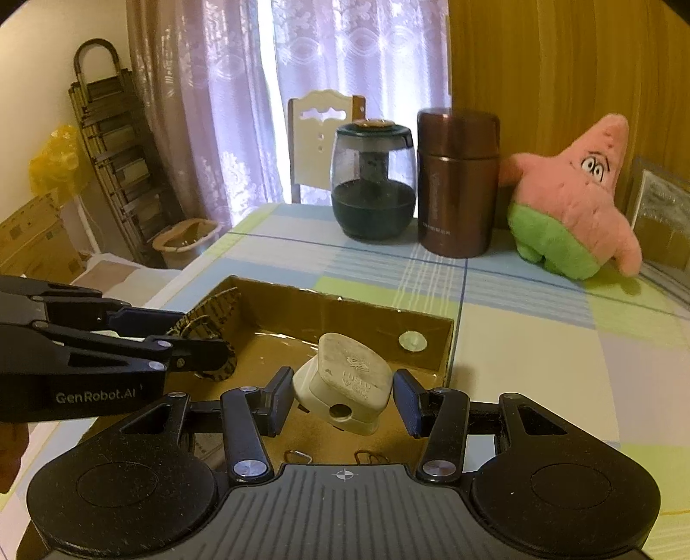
Weighing point x=347, y=397 against point x=89, y=138 for camera distance, the nearer is point x=347, y=397.
The depth of point x=151, y=107 is 148.4 cm.
The estimated distance from point x=479, y=194 to point x=258, y=406 is 37.3 cm.
